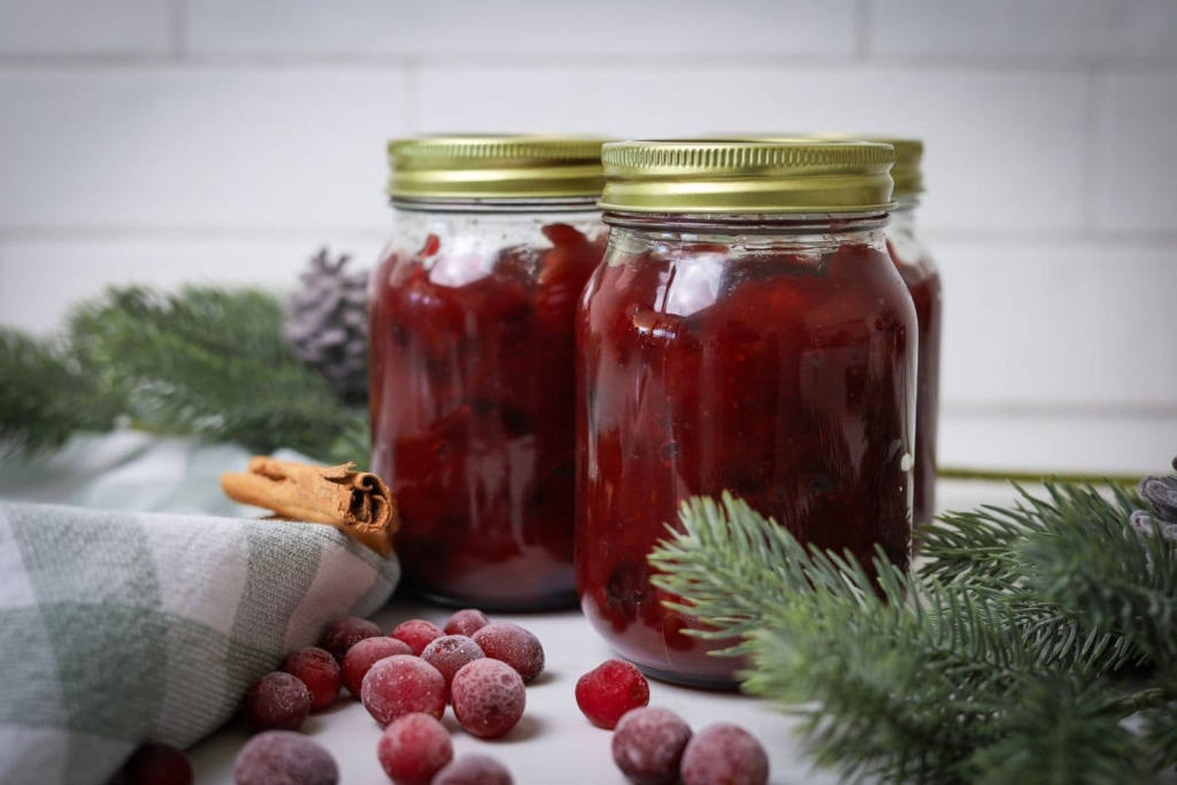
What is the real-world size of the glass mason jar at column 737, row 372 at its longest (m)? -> Best guess, 0.127 m.
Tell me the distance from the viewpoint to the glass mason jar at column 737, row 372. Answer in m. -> Estimated at 0.397 m.
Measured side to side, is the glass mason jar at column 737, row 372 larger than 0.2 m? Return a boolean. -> False
